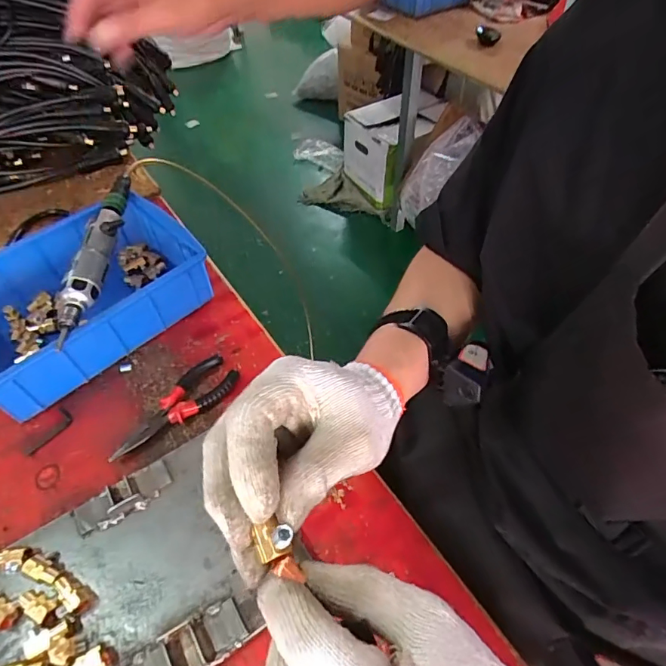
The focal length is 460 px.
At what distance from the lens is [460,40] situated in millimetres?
1113

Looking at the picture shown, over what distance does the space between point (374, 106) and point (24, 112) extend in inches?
49.89

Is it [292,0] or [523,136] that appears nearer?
[523,136]

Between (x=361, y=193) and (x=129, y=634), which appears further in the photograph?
(x=361, y=193)

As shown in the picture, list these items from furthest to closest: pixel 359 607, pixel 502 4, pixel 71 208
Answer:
pixel 502 4
pixel 71 208
pixel 359 607

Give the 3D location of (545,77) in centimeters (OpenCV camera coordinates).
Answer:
(14.1, -16.9, 30.4)

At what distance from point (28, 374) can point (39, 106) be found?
1.924 feet

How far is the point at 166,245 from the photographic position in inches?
25.99

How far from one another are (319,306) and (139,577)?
124.0 cm

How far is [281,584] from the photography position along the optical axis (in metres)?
0.21

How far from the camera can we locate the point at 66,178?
0.80 metres

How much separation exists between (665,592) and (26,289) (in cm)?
76.4

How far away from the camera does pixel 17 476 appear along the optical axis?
1.587ft

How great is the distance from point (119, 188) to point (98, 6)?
25.0 centimetres

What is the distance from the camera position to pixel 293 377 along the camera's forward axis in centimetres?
26.1

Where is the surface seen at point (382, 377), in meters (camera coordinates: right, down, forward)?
(0.034, 0.031, 0.319)

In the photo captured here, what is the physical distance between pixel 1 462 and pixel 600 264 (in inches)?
23.24

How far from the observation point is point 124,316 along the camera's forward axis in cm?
53.1

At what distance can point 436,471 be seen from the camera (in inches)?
19.17

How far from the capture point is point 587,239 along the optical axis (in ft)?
0.93

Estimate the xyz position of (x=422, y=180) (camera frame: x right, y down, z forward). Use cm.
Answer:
(29.1, -49.7, 149.4)

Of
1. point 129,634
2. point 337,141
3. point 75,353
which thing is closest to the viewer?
point 129,634

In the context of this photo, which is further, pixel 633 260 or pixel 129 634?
pixel 129 634
